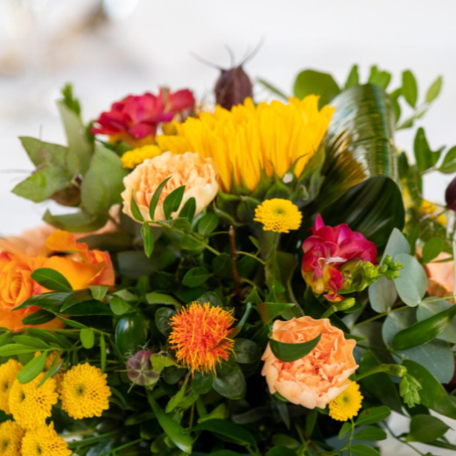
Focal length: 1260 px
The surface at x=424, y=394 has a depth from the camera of 24.5 in.
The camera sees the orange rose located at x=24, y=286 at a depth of 24.6 in.
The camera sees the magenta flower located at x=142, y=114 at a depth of 27.2 in.
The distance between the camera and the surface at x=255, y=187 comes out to 24.8 in.
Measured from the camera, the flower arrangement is 23.6 in away.
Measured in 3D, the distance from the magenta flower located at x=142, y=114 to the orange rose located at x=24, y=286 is 5.0 in.
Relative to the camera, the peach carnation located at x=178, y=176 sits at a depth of 24.1 in.
